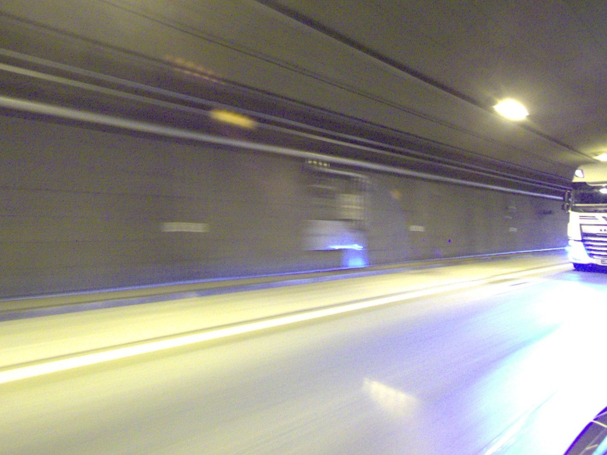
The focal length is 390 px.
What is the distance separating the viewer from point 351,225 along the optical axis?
13400mm

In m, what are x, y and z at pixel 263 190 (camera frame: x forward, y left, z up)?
(10.89, 1.11, 0.99)

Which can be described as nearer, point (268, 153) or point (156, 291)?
point (156, 291)

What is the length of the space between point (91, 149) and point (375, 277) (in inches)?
317

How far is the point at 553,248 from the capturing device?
25.5m

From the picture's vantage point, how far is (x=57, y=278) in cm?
731

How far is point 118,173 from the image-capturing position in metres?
8.22

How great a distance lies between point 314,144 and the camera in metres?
12.3

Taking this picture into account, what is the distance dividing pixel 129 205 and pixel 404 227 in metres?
10.5

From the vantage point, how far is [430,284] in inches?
404

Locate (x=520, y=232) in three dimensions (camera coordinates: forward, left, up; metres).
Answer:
(23.36, -12.58, -0.28)

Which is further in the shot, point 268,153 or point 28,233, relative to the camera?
point 268,153

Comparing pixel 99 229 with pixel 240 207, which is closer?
pixel 99 229

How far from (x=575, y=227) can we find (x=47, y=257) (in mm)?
16240

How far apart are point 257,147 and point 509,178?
16.3m

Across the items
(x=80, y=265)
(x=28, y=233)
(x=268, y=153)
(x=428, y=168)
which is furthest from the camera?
(x=428, y=168)

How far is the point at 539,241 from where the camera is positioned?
2529cm

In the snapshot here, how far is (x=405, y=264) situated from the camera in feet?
47.4

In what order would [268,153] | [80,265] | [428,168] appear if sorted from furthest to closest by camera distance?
[428,168] → [268,153] → [80,265]

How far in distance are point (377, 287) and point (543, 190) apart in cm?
2049

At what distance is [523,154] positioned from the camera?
62.9ft

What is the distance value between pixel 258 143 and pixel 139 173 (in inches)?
125

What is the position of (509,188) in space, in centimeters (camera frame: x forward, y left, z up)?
(2186, -1119, 205)
